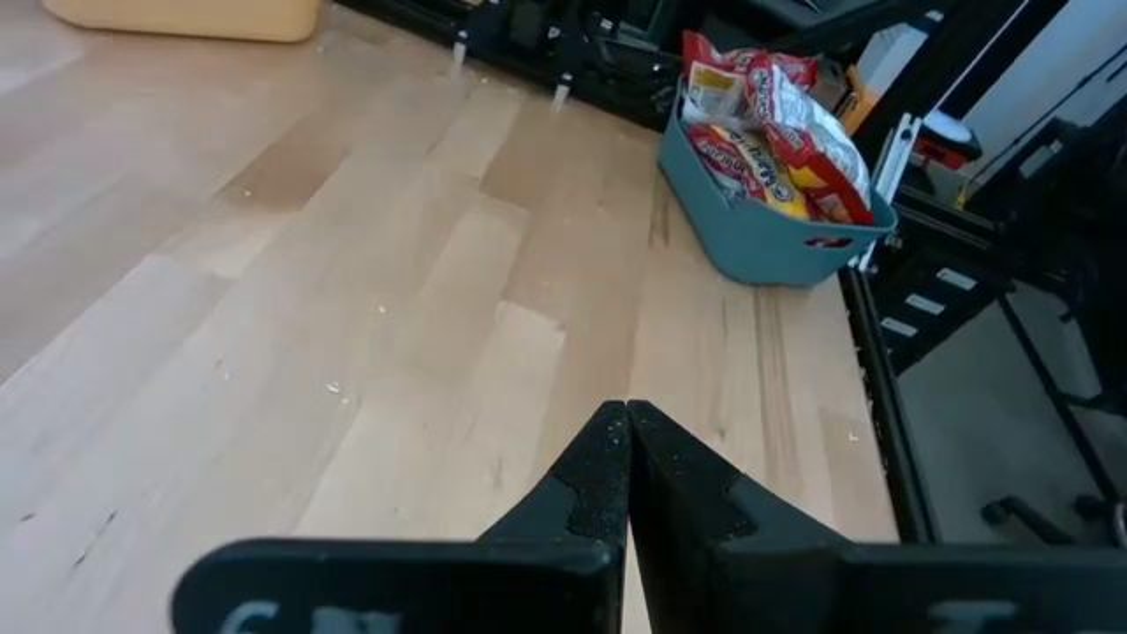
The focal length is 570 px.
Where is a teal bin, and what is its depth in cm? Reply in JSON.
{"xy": [765, 247], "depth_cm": 43.9}
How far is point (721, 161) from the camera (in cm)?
46.5
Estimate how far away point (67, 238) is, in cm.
30.0
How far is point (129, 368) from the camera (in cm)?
26.7
